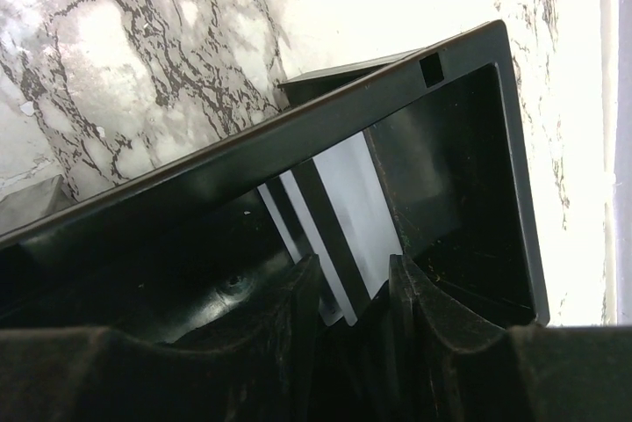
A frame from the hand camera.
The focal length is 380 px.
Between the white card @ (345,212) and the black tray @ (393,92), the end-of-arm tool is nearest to the white card.
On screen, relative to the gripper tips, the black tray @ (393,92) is higher.
